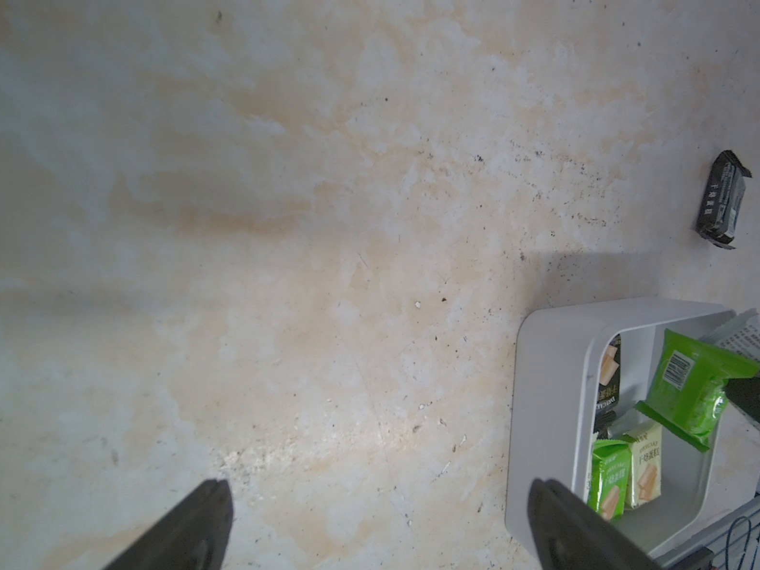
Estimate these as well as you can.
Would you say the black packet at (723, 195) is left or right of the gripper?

right

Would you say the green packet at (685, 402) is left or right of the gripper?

right

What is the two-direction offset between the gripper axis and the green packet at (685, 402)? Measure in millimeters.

right: 229, then down: 79

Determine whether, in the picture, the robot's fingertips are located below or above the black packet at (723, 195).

below

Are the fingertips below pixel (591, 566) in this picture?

no

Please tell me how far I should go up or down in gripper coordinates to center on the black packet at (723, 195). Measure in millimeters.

up: 30

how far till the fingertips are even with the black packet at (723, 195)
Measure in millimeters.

252

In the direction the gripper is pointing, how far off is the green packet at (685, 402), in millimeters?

111

